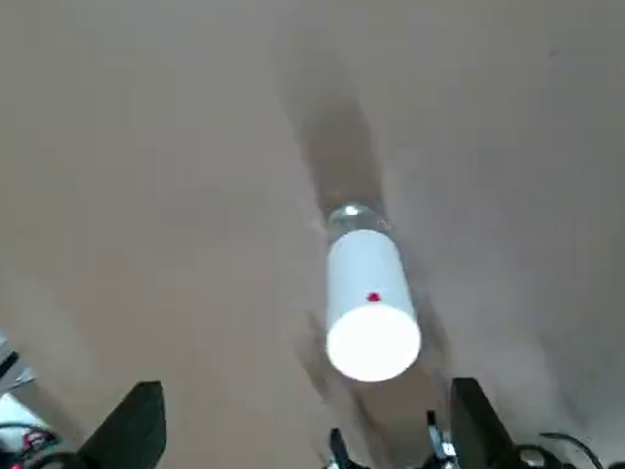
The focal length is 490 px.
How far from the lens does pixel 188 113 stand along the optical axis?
1.377 feet

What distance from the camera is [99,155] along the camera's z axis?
0.44 m

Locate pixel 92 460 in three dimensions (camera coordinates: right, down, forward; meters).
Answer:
(-0.047, 0.049, 0.109)

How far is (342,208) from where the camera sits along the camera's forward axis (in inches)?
17.82

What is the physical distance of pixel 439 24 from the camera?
1.260 feet

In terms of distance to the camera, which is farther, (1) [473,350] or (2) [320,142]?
(1) [473,350]

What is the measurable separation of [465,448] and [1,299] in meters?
0.51

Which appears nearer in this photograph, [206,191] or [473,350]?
[206,191]

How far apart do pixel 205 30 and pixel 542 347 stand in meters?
0.46

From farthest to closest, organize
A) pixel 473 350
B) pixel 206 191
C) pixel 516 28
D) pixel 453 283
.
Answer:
pixel 473 350
pixel 453 283
pixel 206 191
pixel 516 28

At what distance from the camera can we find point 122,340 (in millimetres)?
521

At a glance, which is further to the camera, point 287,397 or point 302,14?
point 287,397

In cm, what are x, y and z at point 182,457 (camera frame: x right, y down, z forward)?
(-15.1, 26.0, 59.0)

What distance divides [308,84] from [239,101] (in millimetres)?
61

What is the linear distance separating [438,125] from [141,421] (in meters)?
0.36

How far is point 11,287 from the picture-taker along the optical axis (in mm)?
496

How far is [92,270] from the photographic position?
1.597ft

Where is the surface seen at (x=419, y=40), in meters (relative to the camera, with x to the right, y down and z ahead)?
(0.088, -0.160, 0.390)

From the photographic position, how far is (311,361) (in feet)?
1.74

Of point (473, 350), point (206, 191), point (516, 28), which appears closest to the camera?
point (516, 28)

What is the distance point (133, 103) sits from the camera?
41.7 cm

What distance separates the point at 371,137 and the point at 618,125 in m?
0.22

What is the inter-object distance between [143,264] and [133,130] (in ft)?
0.43
